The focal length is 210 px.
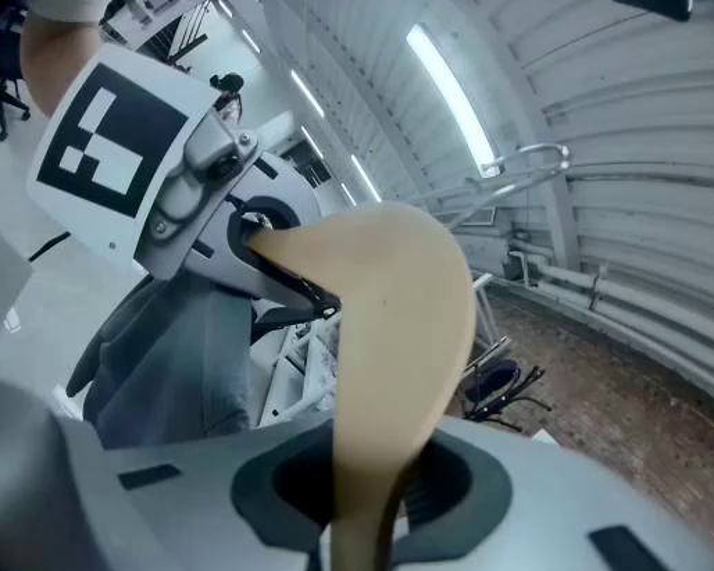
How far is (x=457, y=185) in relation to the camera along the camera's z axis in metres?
2.304

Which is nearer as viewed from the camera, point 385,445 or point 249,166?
point 385,445

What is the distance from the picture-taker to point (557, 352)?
107.9cm

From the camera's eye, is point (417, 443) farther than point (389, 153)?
No

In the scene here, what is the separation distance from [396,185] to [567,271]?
3.375 m

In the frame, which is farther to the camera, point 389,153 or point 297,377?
point 389,153

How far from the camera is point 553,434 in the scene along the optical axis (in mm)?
718

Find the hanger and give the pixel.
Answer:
(397, 348)

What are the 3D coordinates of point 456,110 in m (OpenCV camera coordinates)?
(0.665, -1.258, 1.155)

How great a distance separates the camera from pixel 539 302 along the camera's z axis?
1.524 meters

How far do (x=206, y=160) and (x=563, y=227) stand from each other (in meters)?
1.898

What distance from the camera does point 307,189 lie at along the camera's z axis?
139 millimetres

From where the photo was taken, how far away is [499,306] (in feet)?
6.008

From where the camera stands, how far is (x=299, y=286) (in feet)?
0.519

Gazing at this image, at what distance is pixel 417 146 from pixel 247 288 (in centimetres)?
317.4

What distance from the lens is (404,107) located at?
2163 mm

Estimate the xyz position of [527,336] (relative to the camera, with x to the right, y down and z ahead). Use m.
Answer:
(1.380, 0.406, 1.359)

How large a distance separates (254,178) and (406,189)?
12.837 feet
